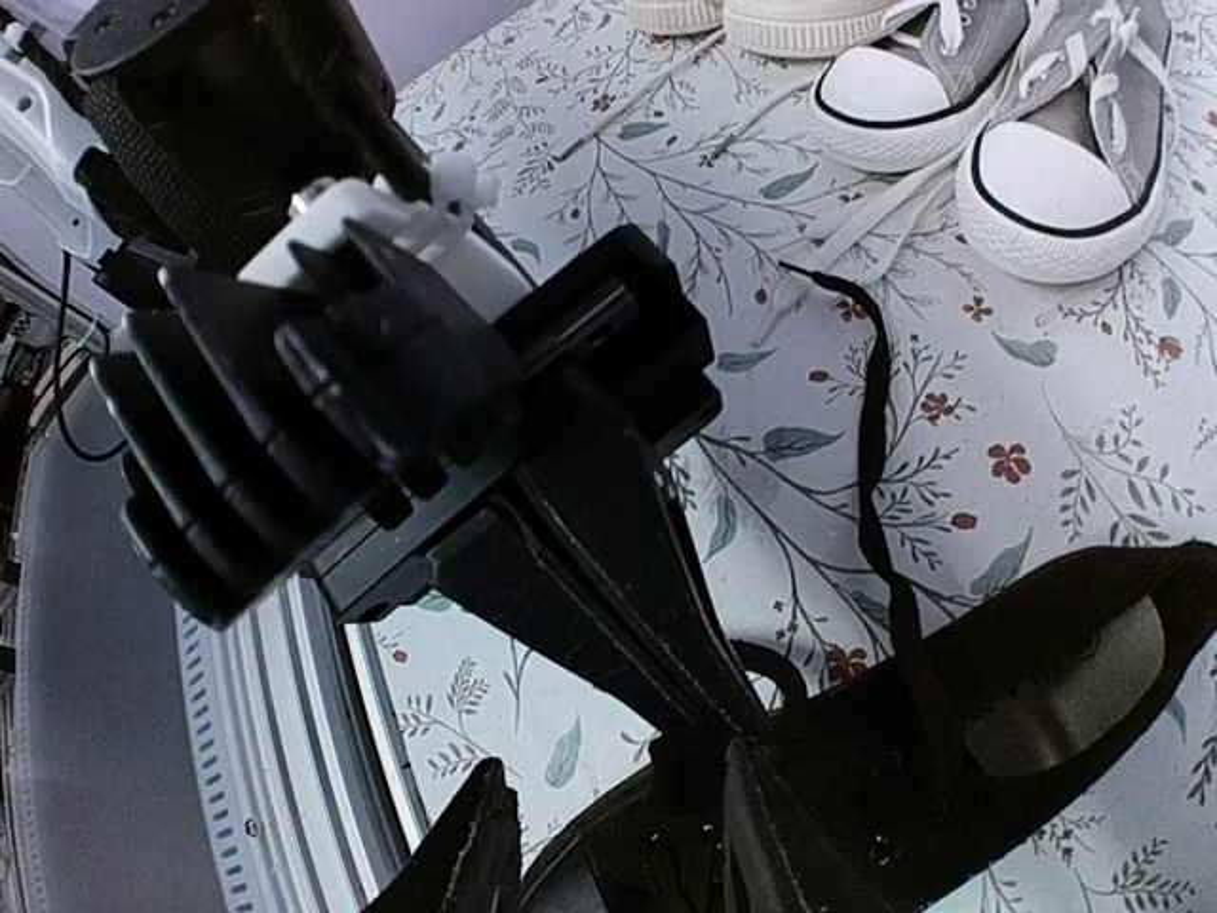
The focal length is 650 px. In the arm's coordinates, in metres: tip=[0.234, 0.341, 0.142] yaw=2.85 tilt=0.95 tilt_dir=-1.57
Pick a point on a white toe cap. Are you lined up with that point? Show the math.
White toe cap: at (877, 86)
Spot straight below the gripper: (768, 755)
Gap right in the picture ~ 0.099 m
Gap up in the picture ~ 0.264 m
Picture right, in the arm's axes = (cos(yaw), sin(yaw)) = (cos(2.85), sin(2.85)) = (-0.958, 0.287)
Picture up, in the arm's axes = (-sin(yaw), cos(yaw)) = (-0.287, -0.958)
Move = gap right * picture right + gap up * picture up = 0.099 * (-0.958, 0.287) + 0.264 * (-0.287, -0.958) = (-0.171, -0.224) m
Goal = tip + move = (0.234, 0.341) + (-0.171, -0.224) = (0.063, 0.117) m
Distance to move = sqrt((-0.171)**2 + (-0.224)**2) = 0.282 m
Lined up (within 0.02 m)? 0.282 >= 0.02, so no
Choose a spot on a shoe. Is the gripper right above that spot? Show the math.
Shoe: at (1058, 185)
Spot straight below the gripper: (768, 755)
Gap right in the picture ~ 0.151 m
Gap up in the picture ~ 0.179 m
Picture right, in the arm's axes = (cos(yaw), sin(yaw)) = (cos(2.85), sin(2.85)) = (-0.958, 0.287)
Picture up, in the arm's axes = (-sin(yaw), cos(yaw)) = (-0.287, -0.958)
Move = gap right * picture right + gap up * picture up = 0.151 * (-0.958, 0.287) + 0.179 * (-0.287, -0.958) = (-0.196, -0.128) m
Goal = tip + move = (0.234, 0.341) + (-0.196, -0.128) = (0.038, 0.213) m
Distance to move = sqrt((-0.196)**2 + (-0.128)**2) = 0.234 m
Lined up (within 0.02 m)? 0.234 >= 0.02, so no
